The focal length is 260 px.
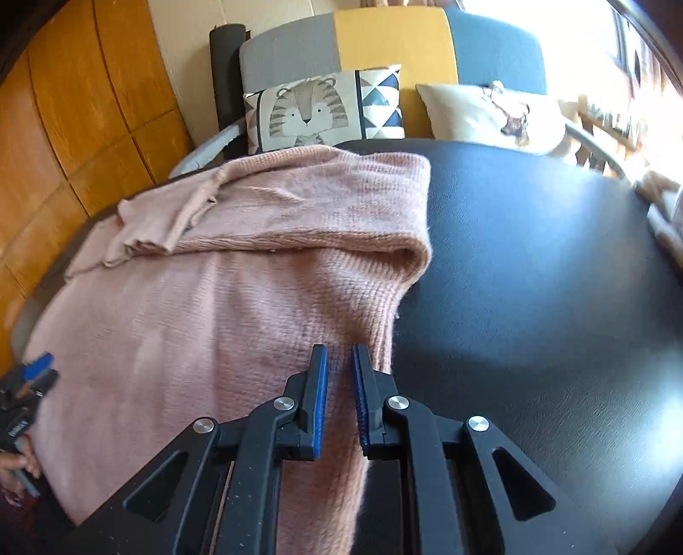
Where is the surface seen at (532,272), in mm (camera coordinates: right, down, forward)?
(150, -12, 163)

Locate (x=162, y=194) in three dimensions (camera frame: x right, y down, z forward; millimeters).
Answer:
(-227, -121, 277)

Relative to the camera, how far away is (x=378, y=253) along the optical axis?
0.165 meters

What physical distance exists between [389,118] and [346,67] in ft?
0.819

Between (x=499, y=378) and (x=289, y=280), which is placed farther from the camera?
(x=289, y=280)

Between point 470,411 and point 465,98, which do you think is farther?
point 465,98

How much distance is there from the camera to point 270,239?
188 millimetres

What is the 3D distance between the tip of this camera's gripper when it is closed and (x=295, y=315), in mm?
37

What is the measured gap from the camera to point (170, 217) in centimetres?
23.4

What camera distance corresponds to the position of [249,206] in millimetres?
227

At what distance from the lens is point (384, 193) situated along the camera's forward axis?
19.5 cm

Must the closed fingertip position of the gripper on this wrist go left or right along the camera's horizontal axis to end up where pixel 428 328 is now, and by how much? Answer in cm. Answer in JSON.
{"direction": "right", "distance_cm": 5.5}

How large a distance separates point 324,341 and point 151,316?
15.0cm

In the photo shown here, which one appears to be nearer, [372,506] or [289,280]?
[372,506]

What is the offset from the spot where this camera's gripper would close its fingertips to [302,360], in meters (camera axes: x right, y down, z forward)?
(-0.018, 0.001, 0.000)

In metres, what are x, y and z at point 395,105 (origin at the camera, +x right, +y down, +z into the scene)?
(0.170, -0.525, 0.620)

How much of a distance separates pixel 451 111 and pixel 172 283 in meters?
0.743

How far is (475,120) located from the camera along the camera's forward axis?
0.529 m

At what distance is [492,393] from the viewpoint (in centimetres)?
11.9

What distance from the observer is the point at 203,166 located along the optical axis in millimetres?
623

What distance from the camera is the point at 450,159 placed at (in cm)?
28.7

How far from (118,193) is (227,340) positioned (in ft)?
3.580

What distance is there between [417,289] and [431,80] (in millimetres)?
798

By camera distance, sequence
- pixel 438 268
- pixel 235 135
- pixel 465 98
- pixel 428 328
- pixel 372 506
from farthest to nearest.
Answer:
pixel 235 135 > pixel 465 98 > pixel 438 268 > pixel 428 328 > pixel 372 506

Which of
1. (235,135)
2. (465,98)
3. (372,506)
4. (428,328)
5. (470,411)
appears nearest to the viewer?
(372,506)

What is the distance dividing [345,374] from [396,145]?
1.076ft

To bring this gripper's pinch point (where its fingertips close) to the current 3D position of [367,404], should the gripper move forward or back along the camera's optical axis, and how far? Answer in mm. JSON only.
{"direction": "back", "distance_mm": 50}
